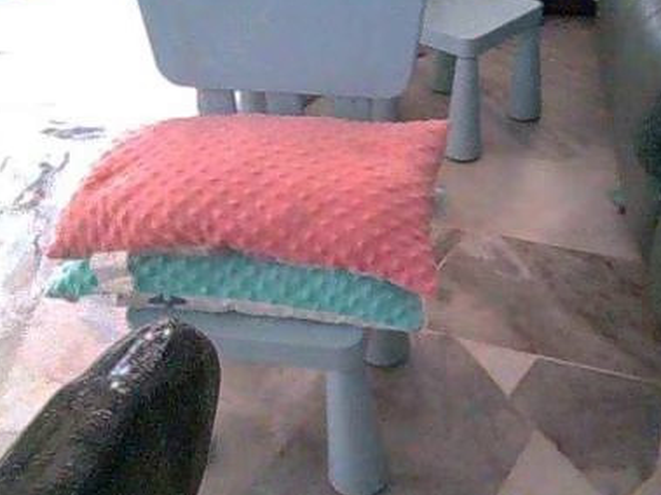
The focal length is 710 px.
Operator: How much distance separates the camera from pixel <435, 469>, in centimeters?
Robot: about 100.2 centimeters
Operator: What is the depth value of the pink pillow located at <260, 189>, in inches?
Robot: about 30.7 inches
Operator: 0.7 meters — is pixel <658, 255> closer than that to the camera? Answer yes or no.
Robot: no
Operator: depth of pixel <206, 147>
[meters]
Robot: about 0.845 meters
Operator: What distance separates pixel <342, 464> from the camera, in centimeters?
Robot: about 95.0 centimeters
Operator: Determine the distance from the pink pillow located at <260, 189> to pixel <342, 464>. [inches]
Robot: about 15.9 inches
